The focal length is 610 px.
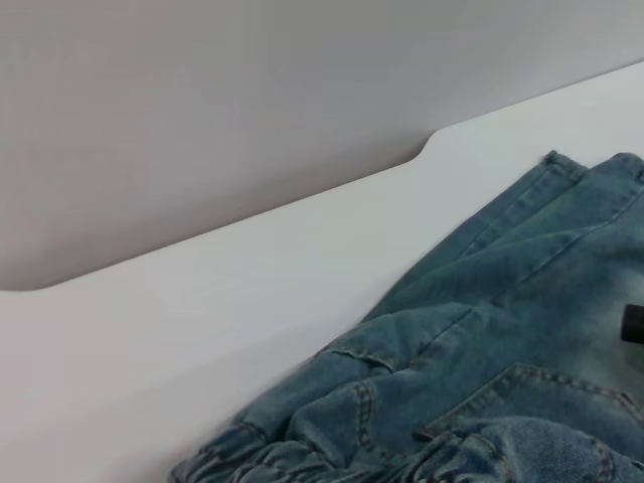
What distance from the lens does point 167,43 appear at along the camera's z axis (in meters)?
0.343

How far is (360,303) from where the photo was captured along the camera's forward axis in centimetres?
41.8

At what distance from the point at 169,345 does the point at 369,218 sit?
18.1 centimetres

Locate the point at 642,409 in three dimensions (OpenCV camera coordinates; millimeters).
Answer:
(194, 97, 366)

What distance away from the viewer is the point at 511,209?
48.9cm

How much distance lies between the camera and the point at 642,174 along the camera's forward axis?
1.717 feet

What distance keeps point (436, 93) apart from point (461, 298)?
0.189 meters

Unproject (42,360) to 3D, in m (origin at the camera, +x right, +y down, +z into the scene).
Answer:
(-0.160, 0.069, 0.365)

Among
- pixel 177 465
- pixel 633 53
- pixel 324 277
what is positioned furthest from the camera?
pixel 633 53

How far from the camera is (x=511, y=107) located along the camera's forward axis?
1.950 feet

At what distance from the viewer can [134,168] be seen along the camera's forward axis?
392 mm

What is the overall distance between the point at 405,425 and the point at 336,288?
11.4 cm

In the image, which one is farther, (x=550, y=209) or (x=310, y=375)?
(x=550, y=209)

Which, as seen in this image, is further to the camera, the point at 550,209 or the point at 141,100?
the point at 550,209

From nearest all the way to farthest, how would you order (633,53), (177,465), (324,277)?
(177,465)
(324,277)
(633,53)

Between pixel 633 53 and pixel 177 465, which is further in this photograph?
pixel 633 53

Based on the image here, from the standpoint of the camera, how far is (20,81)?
1.027ft

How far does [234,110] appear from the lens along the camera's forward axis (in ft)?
1.322

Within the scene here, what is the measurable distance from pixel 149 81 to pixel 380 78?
18.1 centimetres

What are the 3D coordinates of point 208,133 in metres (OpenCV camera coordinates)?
(-0.070, -0.073, 0.405)

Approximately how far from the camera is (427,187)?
50.5 cm

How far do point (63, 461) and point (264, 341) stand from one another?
12.9 centimetres

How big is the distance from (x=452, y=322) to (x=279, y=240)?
0.449ft
